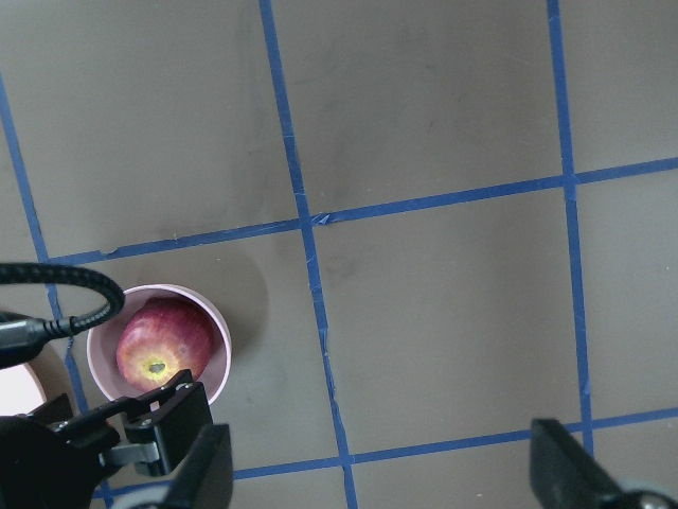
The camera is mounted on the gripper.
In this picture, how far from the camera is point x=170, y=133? 0.43 meters
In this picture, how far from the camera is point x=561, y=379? 0.46 meters
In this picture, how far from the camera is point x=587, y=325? 0.45 meters
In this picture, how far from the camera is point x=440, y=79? 0.41 meters
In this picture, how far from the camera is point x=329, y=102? 0.42 meters
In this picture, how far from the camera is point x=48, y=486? 0.20 meters
